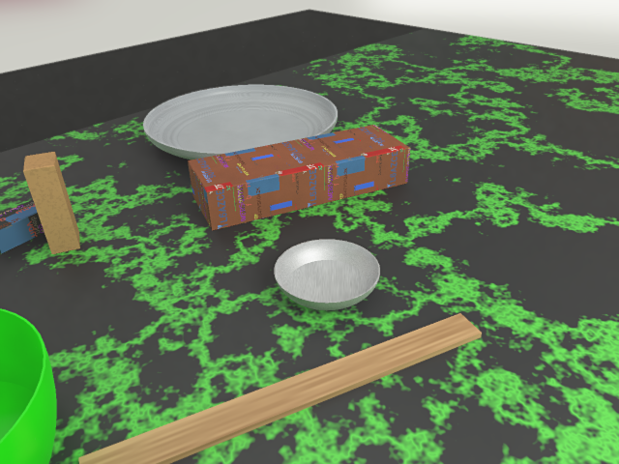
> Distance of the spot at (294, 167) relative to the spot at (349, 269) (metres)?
0.126
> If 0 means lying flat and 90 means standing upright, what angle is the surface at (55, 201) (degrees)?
90
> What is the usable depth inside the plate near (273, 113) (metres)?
0.025
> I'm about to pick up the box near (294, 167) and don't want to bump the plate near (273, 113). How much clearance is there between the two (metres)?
0.017
